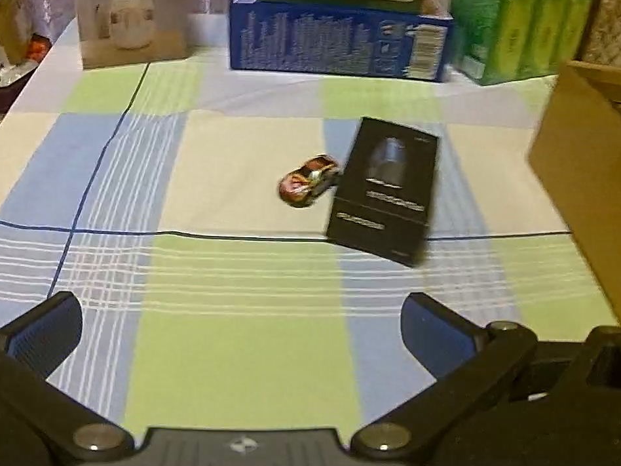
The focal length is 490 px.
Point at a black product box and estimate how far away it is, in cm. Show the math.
Position in the image: (380, 208)
Edge pixels: (341, 178), (431, 202)
Size in the image = √((431 − 341)² + (202 − 178)²) = 93 px
Actual size ≈ 7.5 cm
Depth = focal length × actual size / size in the image = 490 × 7.5 / 93 = 39.5 cm
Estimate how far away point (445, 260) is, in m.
0.38
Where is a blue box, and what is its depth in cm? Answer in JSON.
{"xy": [272, 36], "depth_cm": 56.9}
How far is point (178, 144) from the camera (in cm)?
48.2
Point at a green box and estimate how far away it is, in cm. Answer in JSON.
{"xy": [493, 24], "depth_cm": 55.4}
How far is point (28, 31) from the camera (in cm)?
110.6
